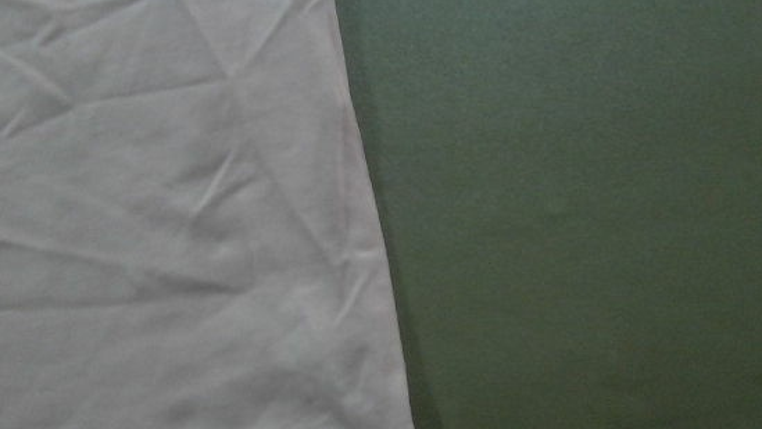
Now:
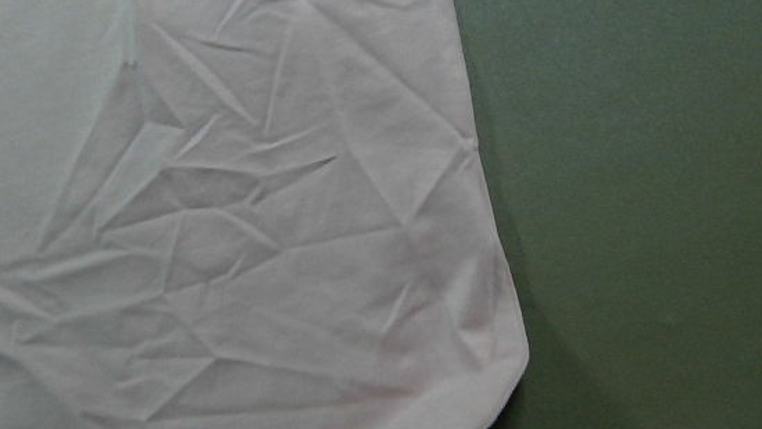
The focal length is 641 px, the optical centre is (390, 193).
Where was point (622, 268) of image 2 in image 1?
[499, 143]
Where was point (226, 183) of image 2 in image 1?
[10, 17]
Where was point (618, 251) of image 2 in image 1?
[495, 123]
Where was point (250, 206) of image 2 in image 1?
[39, 47]
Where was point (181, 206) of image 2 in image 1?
out of view
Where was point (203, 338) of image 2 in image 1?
out of view
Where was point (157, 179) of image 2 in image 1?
out of view
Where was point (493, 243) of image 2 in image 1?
[342, 103]
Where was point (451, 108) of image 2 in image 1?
out of view
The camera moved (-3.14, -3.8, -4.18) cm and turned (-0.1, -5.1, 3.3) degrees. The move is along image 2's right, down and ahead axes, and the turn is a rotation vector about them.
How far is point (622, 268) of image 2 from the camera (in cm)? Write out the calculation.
Match in image 1: (499, 143)
Lens distortion: small
Corrected for the turn = (499, 143) rotated by (0.1, 5.1, -3.3) degrees = (556, 133)
Shift in y = 133 - 268 = -135 px
Pixels from centre = 133 - 193 = -60 px
Depth = (focal length · move down - pixels from centre · move ahead) / shift = (641 · (-3.8) - (-60) · (-4.18)) / (-135) = (-2435.8 - 250.8) / (-135) = -2686.6 / (-135) = 19.9 cm
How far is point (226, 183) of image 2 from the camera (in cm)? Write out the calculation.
Match in image 1: (10, 17)
Lens distortion: small
Corrected for the turn = (10, 17) rotated by (0.1, 5.1, -3.3) degrees = (74, 44)
Shift in x = 74 - 226 = -152 px
Pixels from centre = 74 - 390 = -316 px
Depth = (focal length · move right - pixels from centre · move ahead) / shift = (641 · (-3.14) - (-316) · (-4.18)) / (-152) = (-2012.74 - 1320.88) / (-152) = -3333.62 / (-152) = 21.9 cm
